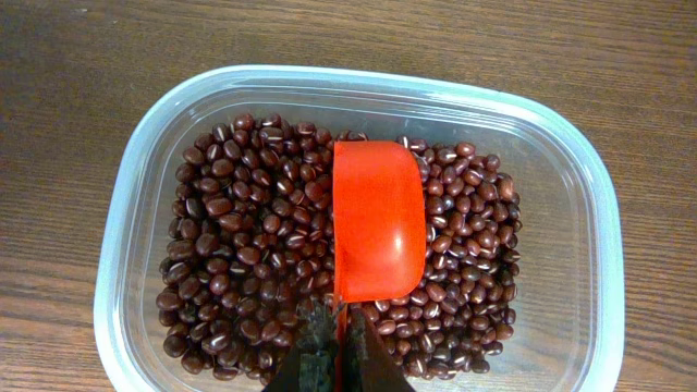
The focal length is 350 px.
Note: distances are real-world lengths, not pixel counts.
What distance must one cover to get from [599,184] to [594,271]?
29mm

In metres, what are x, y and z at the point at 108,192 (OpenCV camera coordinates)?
(-0.122, -0.002, 0.180)

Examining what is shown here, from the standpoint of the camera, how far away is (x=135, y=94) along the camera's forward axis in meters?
0.190

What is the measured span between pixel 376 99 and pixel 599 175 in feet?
0.257

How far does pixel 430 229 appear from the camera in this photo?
0.138m

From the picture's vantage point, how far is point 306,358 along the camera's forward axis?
0.213 feet

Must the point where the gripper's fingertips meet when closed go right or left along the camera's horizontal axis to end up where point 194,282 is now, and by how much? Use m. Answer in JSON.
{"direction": "left", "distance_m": 0.049}

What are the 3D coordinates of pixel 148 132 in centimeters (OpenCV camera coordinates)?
(-6.2, -2.0, 11.1)

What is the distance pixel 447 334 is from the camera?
0.452 ft

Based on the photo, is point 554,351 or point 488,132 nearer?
point 488,132

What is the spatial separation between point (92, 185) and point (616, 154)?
287 millimetres

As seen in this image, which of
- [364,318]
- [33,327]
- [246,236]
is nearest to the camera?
[364,318]

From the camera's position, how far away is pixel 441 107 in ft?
0.399

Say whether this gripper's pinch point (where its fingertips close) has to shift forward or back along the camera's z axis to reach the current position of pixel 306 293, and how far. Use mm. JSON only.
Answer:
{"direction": "forward", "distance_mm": 29}

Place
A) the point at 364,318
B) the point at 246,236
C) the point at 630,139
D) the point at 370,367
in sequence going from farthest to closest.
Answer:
1. the point at 630,139
2. the point at 246,236
3. the point at 364,318
4. the point at 370,367

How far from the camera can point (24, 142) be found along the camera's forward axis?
182 millimetres

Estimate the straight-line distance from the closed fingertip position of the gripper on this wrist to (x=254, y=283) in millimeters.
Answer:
41

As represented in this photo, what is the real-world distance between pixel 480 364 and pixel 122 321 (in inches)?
4.99

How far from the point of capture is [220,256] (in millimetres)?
121

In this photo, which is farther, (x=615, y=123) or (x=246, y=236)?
(x=615, y=123)

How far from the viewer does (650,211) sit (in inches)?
7.68

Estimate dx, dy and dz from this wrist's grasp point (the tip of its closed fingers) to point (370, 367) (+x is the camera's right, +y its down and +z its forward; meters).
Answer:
(0.005, -0.005, -0.033)

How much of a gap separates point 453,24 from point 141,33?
7.07 inches

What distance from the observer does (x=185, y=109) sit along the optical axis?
11.6 cm

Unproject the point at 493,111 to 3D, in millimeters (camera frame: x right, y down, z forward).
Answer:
(51, -29, 120)

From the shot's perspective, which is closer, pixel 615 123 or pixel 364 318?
pixel 364 318

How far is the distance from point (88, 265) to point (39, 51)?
121 millimetres
